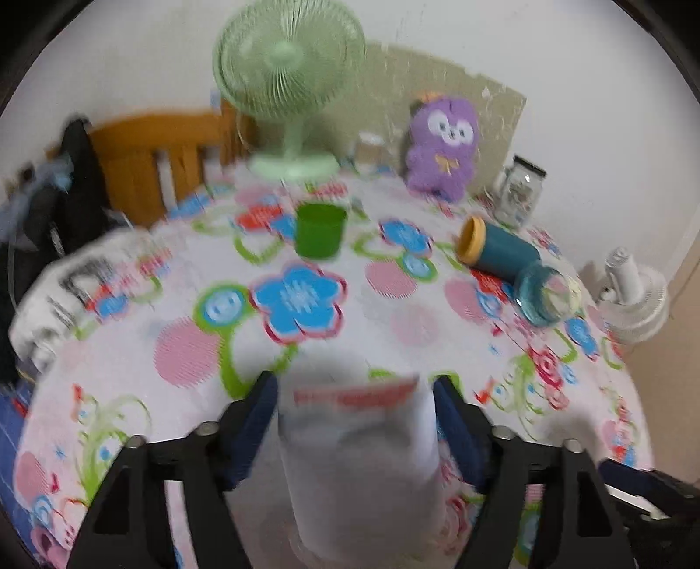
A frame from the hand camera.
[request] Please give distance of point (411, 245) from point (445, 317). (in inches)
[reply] 4.6
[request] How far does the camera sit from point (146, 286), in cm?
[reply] 20.7
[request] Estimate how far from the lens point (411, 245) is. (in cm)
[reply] 32.2
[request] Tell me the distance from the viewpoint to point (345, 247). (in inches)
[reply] 11.6
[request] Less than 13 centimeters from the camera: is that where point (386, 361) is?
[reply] no
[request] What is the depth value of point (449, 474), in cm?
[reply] 14.6
